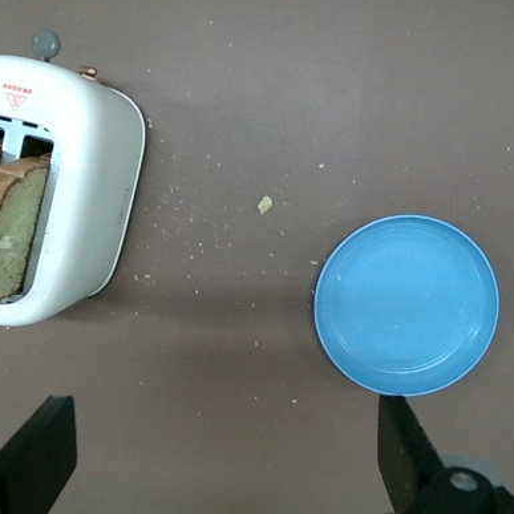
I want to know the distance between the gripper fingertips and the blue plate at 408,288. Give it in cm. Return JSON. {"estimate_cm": 43.9}
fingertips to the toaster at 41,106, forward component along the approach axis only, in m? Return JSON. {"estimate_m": 0.257}
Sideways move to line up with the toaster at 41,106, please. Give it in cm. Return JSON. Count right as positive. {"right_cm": -16.5}
